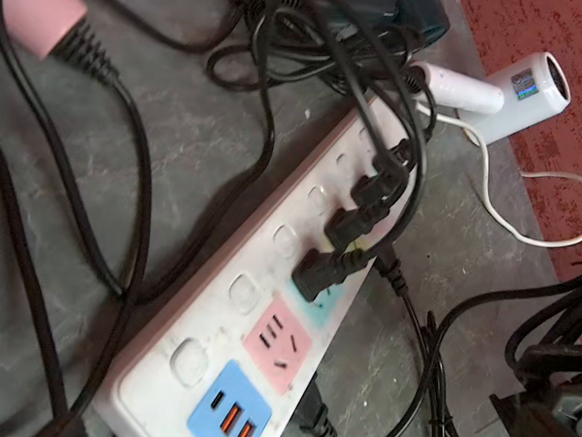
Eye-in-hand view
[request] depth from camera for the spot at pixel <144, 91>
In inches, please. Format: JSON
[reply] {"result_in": 9.8}
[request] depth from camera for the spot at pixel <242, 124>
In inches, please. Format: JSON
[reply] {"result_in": 11.5}
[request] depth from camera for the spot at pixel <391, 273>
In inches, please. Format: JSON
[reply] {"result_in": 13.0}
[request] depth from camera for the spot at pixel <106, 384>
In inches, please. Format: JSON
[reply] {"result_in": 7.0}
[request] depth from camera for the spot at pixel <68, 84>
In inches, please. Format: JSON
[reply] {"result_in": 8.6}
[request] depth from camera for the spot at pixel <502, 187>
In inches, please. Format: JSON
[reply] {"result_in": 23.0}
